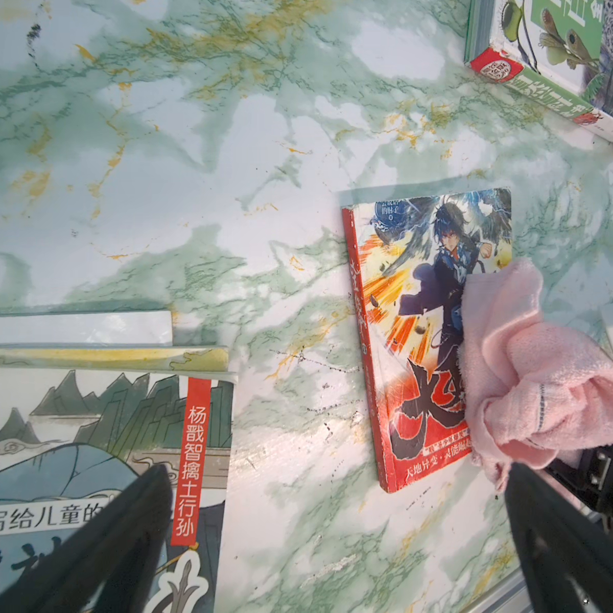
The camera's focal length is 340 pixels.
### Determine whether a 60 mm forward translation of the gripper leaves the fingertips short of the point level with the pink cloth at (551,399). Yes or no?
yes

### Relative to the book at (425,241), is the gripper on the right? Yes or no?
no

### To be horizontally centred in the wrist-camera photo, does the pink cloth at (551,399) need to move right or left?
left

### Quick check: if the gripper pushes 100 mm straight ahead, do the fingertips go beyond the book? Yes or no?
no

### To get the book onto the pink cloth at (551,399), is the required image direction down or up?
down

